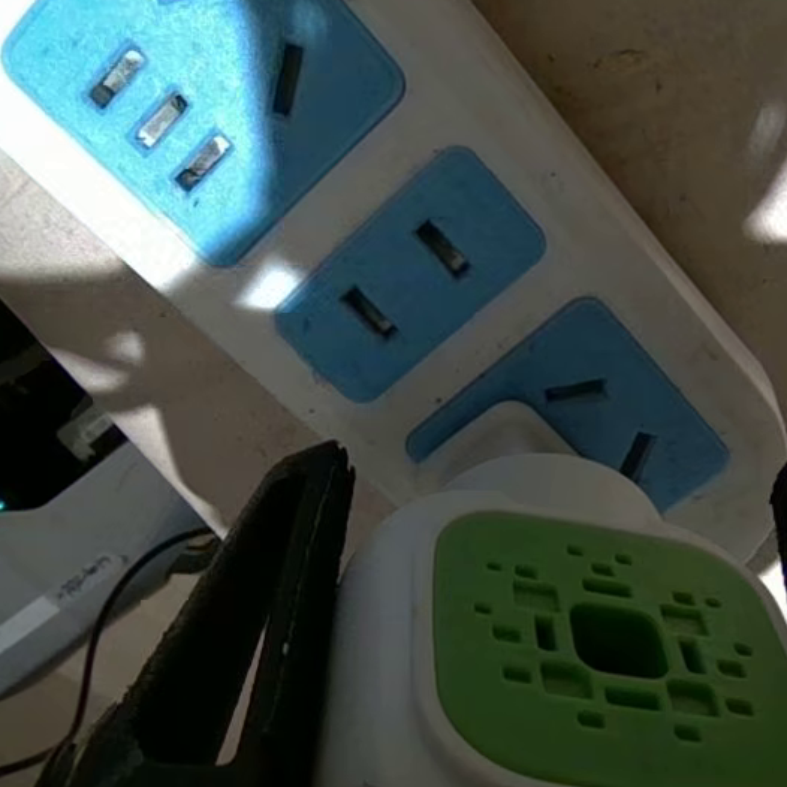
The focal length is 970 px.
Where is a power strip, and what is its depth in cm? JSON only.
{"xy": [299, 136], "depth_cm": 12.3}
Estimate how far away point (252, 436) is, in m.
0.171
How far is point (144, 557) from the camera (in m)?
0.766
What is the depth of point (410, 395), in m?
0.141
